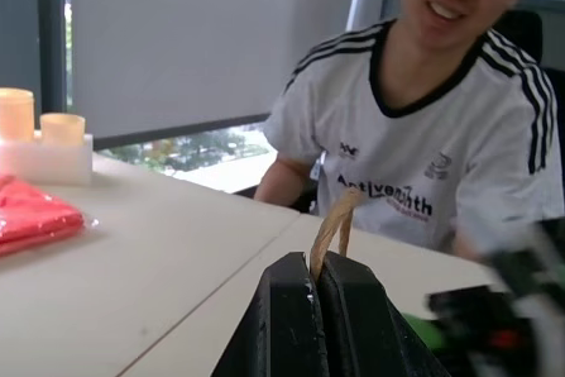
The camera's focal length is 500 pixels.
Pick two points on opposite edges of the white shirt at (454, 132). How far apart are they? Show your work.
Actual span ≈ 47.6 cm
Opposite edges: (276, 148), (555, 124)
Apparent span = √((555 − 276)² + (148 − 124)²) = 280 px
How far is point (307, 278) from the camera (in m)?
0.080
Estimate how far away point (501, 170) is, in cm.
73.2
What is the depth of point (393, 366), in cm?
6.4
